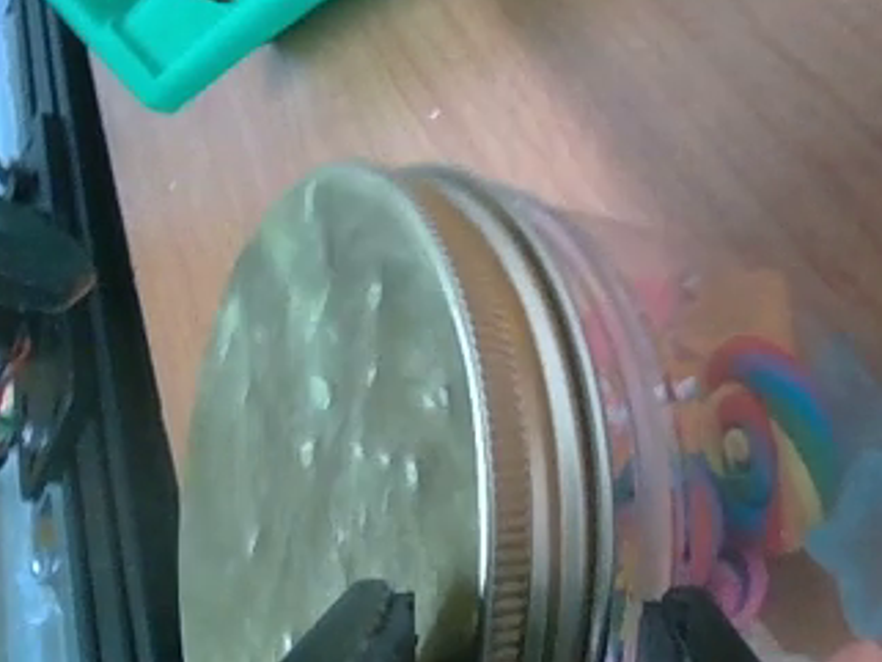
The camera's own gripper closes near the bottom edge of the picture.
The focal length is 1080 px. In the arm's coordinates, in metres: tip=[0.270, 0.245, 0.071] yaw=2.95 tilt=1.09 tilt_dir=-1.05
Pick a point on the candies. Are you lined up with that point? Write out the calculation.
Candies: at (756, 446)
Spot straight below the gripper: (538, 646)
Error right in the picture ≈ 0.003 m
Error up in the picture ≈ 0.019 m
Picture right, in the arm's axes = (cos(yaw), sin(yaw)) = (cos(2.95), sin(2.95)) = (-0.982, 0.190)
Picture up, in the arm's axes = (-sin(yaw), cos(yaw)) = (-0.190, -0.982)
Move = error right · picture right + error up · picture up = 0.003 · (-0.982, 0.190) + 0.019 · (-0.190, -0.982) = (-0.007, -0.018) m
New position = tip + move = (0.270, 0.245) + (-0.007, -0.018) = (0.263, 0.227) m
Length of the move = √((-0.007)² + (-0.018)²) = 0.019 m
Lined up (within 0.02 m)? 0.019 < 0.02, so yes
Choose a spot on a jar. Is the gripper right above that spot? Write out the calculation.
Jar: at (828, 517)
Spot straight below the gripper: (538, 646)
Error right in the picture ≈ 0.003 m
Error up in the picture ≈ 0.013 m
Picture right, in the arm's axes = (cos(yaw), sin(yaw)) = (cos(2.95), sin(2.95)) = (-0.982, 0.190)
Picture up, in the arm's axes = (-sin(yaw), cos(yaw)) = (-0.190, -0.982)
Move = error right · picture right + error up · picture up = 0.003 · (-0.982, 0.190) + 0.013 · (-0.190, -0.982) = (-0.005, -0.012) m
New position = tip + move = (0.270, 0.245) + (-0.005, -0.012) = (0.265, 0.233) m
Length of the move = √((-0.005)² + (-0.012)²) = 0.013 m
Lined up (within 0.02 m)? 0.013 < 0.02, so yes
